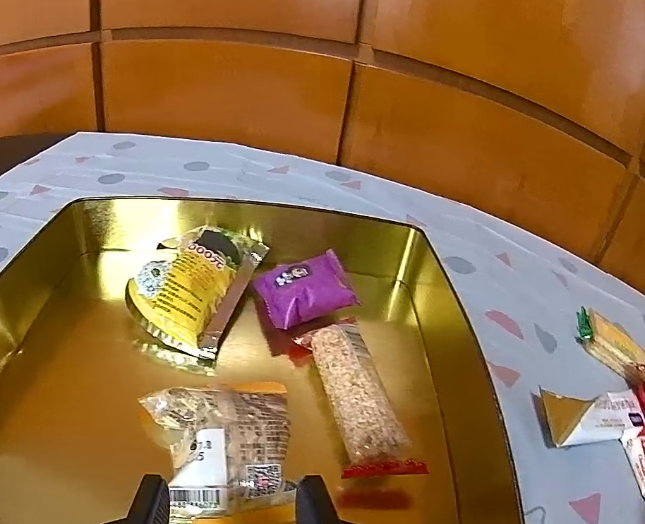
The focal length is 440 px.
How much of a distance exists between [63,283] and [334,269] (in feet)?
0.65

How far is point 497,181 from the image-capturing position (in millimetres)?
538

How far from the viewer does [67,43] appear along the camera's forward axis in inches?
21.54

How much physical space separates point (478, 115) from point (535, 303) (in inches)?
9.94

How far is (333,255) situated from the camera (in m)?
0.31

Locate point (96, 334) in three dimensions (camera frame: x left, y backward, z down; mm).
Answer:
(142, -245, 42)

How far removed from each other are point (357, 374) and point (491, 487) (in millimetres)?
91

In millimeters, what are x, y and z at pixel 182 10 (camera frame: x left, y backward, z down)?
(162, -504, -357)

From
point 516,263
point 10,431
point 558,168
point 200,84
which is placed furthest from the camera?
point 200,84

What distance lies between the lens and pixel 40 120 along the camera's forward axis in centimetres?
62.3

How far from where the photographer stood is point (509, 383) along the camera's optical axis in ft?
0.89

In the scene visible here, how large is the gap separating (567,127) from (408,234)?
33.7 cm

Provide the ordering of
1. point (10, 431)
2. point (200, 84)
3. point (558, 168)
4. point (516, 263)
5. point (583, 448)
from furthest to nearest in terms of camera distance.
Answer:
point (200, 84) → point (558, 168) → point (516, 263) → point (583, 448) → point (10, 431)

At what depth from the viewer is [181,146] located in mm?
543

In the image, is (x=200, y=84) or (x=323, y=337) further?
(x=200, y=84)

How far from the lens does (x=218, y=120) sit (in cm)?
58.4

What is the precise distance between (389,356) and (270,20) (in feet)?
1.46

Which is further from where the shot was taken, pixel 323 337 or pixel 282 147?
pixel 282 147

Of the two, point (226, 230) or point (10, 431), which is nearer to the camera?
point (10, 431)

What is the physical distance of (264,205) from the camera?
12.54 inches

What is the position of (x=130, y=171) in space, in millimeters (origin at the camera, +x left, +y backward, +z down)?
(212, -459, -112)

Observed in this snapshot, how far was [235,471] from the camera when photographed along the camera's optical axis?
15.6 cm
